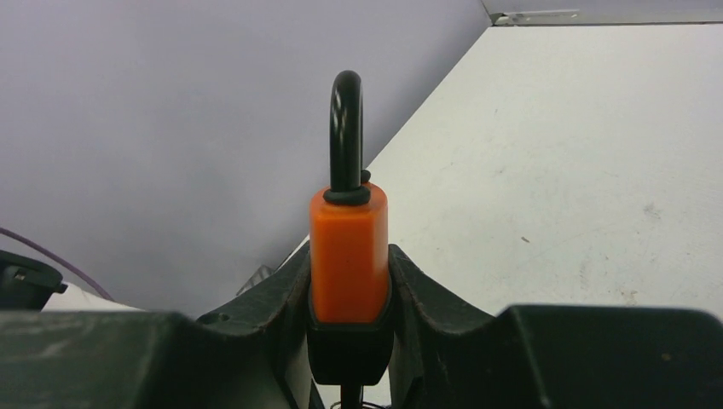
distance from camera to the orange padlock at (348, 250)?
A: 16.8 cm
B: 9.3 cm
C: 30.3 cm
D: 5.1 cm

B

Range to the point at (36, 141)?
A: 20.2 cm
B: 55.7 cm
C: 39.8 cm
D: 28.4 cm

B

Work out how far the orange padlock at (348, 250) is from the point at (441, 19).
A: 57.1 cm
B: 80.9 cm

B

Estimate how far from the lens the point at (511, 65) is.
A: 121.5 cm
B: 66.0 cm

B

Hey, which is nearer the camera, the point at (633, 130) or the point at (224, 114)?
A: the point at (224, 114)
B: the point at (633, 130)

B

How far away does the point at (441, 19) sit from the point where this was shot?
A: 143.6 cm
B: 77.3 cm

B

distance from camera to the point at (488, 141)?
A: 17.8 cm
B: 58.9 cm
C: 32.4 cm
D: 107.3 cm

B

